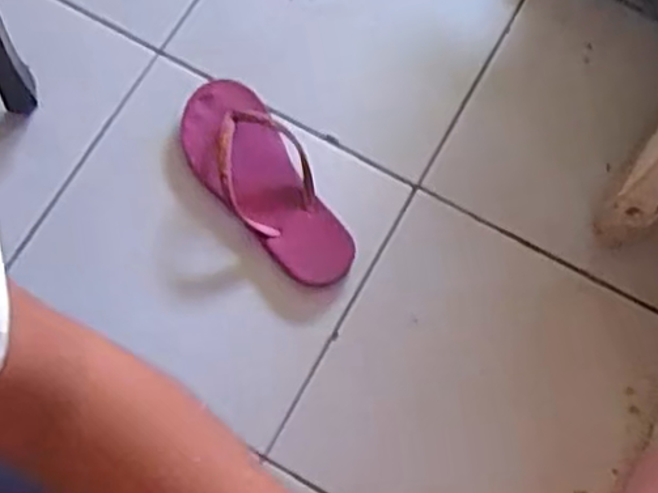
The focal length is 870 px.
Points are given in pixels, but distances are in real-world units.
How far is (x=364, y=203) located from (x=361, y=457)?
245 millimetres

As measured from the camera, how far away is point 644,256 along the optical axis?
85.2 cm

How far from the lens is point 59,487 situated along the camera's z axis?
400 mm

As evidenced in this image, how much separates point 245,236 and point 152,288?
0.336ft

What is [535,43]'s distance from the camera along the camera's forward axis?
0.959 meters

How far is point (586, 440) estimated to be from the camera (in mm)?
799

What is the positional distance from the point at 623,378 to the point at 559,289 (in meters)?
0.103

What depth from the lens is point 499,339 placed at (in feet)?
2.752

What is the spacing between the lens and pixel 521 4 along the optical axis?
96.1cm

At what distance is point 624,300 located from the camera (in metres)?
0.846

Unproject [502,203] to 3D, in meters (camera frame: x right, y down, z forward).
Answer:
(0.176, -0.044, 0.882)

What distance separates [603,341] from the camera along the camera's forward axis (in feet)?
2.736

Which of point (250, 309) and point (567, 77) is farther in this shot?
point (567, 77)

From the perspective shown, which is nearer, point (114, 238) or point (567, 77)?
point (114, 238)

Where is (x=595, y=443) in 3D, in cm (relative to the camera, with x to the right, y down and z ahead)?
(24.4, 18.1, 79.8)

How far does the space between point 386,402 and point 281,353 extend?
0.356ft

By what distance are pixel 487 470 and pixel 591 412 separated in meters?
0.112

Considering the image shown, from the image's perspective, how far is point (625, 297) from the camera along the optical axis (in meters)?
0.847

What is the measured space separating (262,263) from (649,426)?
1.286ft

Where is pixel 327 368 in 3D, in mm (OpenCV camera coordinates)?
(-1, 115, 820)

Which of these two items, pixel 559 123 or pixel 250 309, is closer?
pixel 250 309
